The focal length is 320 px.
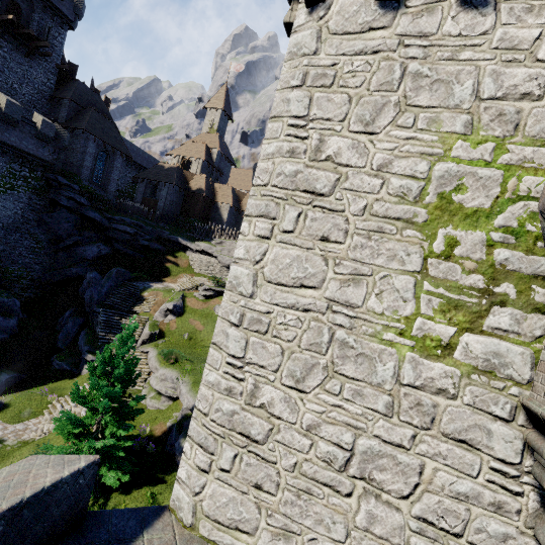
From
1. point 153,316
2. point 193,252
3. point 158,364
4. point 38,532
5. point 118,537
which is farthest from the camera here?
point 193,252

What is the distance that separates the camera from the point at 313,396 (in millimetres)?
4354

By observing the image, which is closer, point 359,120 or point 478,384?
point 478,384

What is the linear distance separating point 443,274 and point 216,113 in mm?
61730

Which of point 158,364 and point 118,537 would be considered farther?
point 158,364

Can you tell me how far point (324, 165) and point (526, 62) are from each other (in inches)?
101

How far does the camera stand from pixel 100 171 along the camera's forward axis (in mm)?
37458

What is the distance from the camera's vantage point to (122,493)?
1330cm

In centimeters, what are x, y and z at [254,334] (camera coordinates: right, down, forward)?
(-27, 91, 470)

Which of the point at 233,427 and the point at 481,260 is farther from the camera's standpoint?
the point at 233,427

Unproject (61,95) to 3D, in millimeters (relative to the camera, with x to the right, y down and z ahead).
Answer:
(-22883, -19072, 35534)

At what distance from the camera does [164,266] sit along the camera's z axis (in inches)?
1518

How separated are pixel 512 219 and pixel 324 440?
11.7 ft

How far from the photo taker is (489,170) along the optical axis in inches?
157

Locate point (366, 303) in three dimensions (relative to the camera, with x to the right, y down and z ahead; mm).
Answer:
(1236, 420, 4269)

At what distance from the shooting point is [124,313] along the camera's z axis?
29.0 metres

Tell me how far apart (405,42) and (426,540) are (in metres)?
6.29

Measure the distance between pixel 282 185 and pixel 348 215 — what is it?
107 centimetres

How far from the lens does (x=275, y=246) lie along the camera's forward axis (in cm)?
473

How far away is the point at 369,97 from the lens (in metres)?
4.52

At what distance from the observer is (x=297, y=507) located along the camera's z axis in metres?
4.28

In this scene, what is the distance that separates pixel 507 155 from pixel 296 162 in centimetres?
257

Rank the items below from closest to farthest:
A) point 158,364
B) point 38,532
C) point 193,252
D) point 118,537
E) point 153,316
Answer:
point 38,532 < point 118,537 < point 158,364 < point 153,316 < point 193,252
